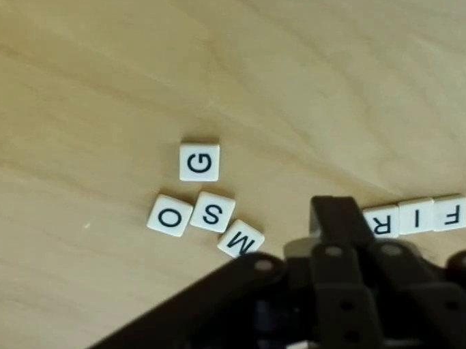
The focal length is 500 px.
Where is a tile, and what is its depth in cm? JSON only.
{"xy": [171, 210], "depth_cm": 24.6}
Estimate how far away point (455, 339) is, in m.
0.088
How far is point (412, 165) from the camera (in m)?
0.254
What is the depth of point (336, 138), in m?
0.243
